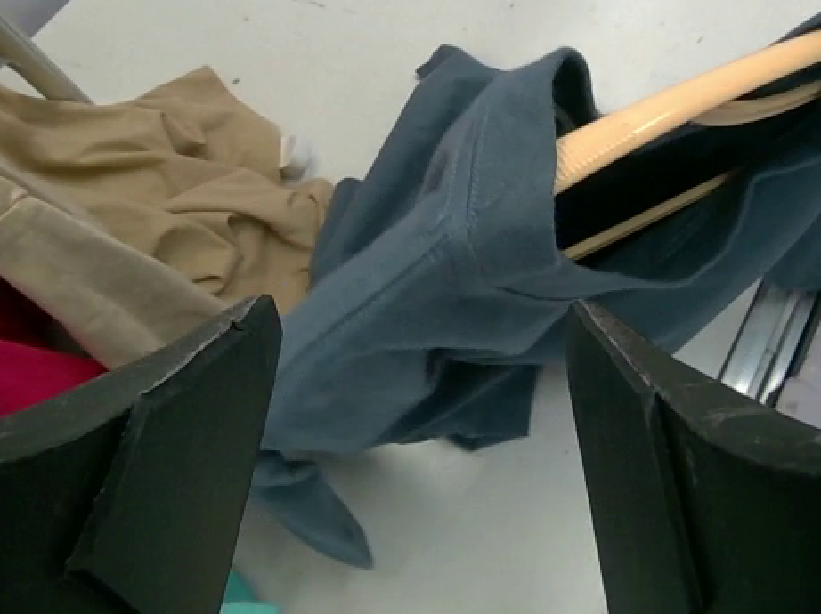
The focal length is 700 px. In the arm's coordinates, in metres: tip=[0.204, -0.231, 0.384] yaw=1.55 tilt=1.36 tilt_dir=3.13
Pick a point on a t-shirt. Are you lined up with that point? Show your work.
T-shirt: at (422, 283)
Going straight down, the gripper lands at: (466, 510)
Offset right in the image ≈ -0.004 m
Offset up in the image ≈ 0.028 m
Image right, in the arm's axes = (cos(yaw), sin(yaw)) = (cos(1.55), sin(1.55)) = (0.021, 1.000)
Image up, in the arm's axes = (-sin(yaw), cos(yaw)) = (-1.000, 0.021)
Move = offset right × image right + offset up × image up = -0.004 × (0.021, 1.000) + 0.028 × (-1.000, 0.021) = (-0.028, -0.003) m
Goal = tip + move = (0.204, -0.231) + (-0.028, -0.003) = (0.176, -0.234) m
Distance to move = √((-0.028)² + (-0.003)²) = 0.028 m
Lined up (within 0.02 m)? 0.028 ≥ 0.02, so no
